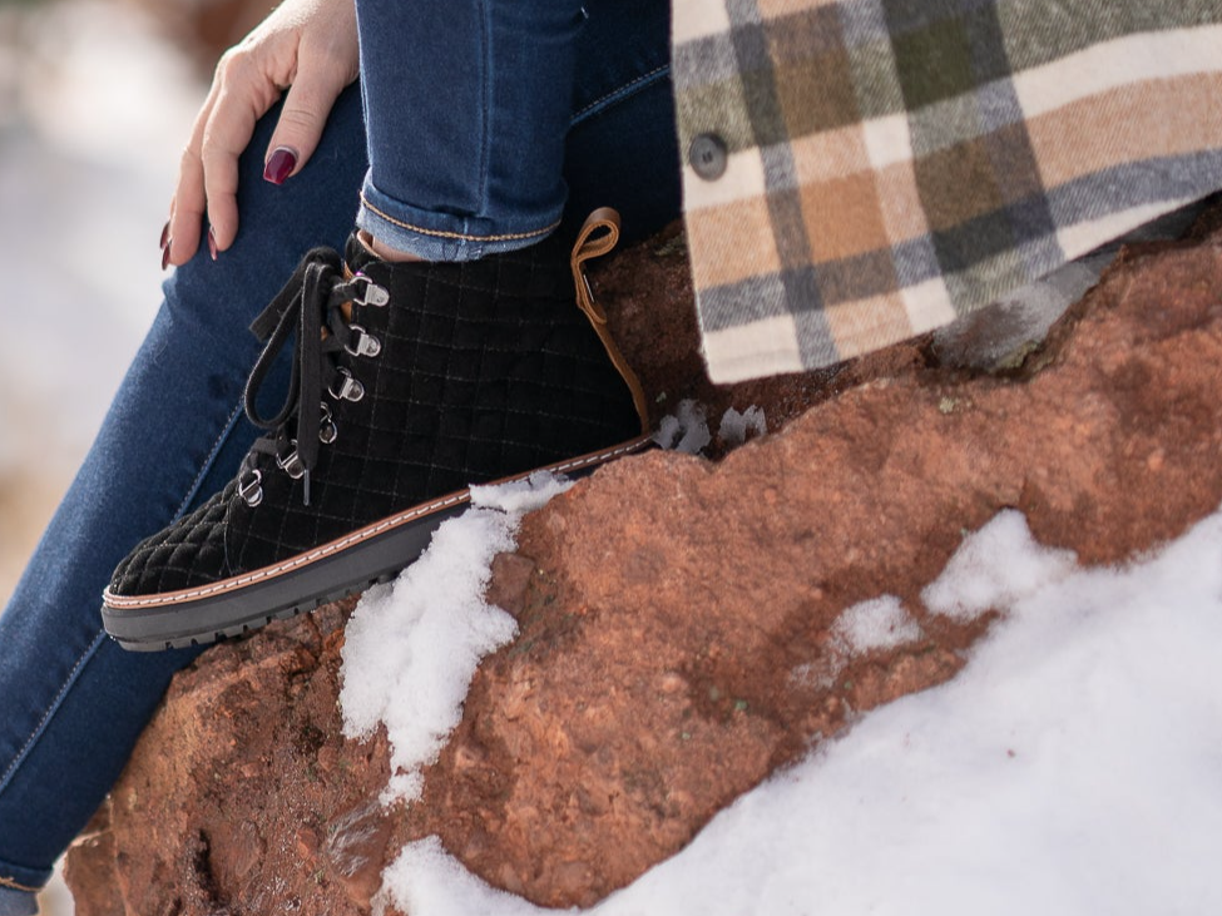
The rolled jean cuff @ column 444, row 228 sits 4.3 ft from the camera.
